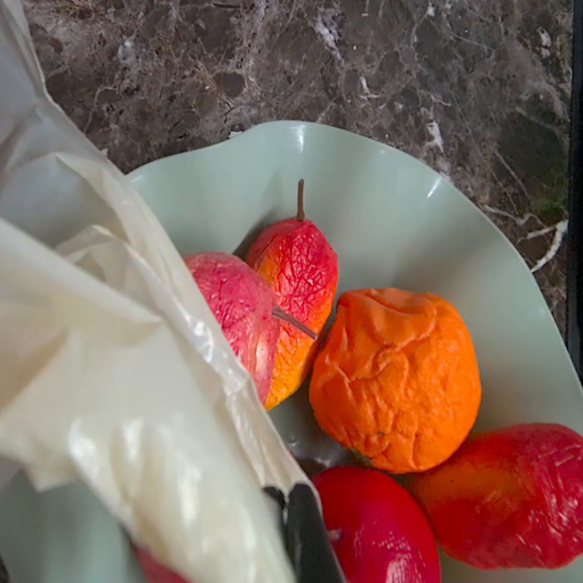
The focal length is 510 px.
- I'm wondering whether the orange fruit at [397, 372] is less wide than 100mm. Answer yes or no.
= yes
- How far does the orange fruit at [397, 372] sit from the pale green wavy-rimmed dish at [412, 236] (millimetres)? Leave out the unit.
= 69
